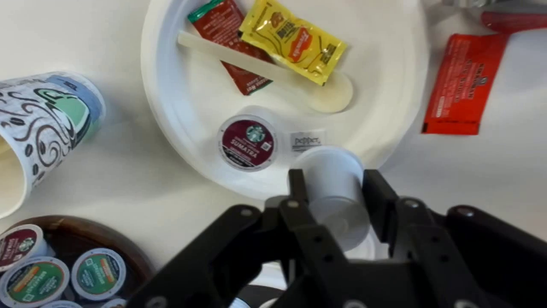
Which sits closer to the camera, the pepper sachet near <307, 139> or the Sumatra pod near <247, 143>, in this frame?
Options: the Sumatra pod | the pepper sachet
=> the Sumatra pod
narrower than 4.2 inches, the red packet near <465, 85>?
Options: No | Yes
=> Yes
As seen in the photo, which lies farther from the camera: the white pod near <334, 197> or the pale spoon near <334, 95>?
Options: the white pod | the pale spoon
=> the pale spoon
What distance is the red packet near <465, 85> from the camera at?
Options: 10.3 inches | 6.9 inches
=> 10.3 inches
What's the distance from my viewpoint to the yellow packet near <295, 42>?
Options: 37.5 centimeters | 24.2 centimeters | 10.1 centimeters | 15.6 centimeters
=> 24.2 centimeters
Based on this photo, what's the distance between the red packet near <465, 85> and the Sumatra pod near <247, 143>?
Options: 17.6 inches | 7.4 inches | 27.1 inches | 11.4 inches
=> 7.4 inches
